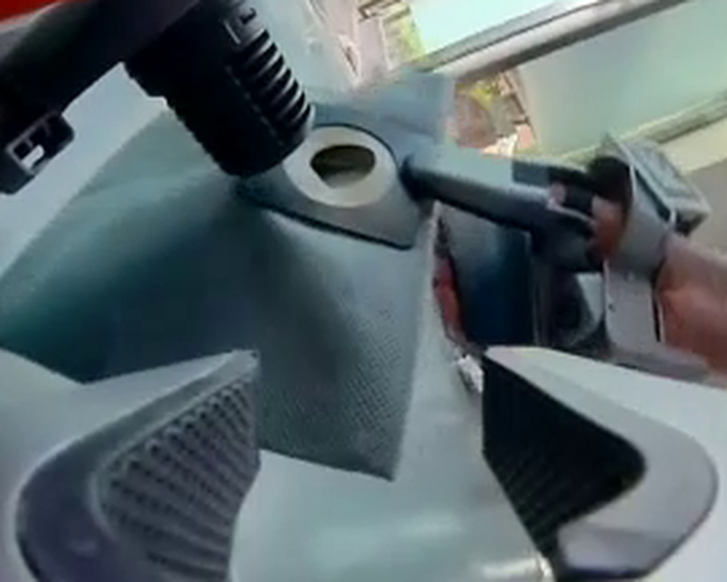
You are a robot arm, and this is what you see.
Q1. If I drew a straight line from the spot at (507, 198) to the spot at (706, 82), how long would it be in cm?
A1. 244.1 cm

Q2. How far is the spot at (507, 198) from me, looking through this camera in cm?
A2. 19.3 cm

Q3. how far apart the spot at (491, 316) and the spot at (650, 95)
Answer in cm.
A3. 224.6 cm

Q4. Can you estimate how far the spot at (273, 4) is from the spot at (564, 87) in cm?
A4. 141.9 cm

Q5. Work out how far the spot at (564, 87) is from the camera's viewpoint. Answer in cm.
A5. 164.4 cm

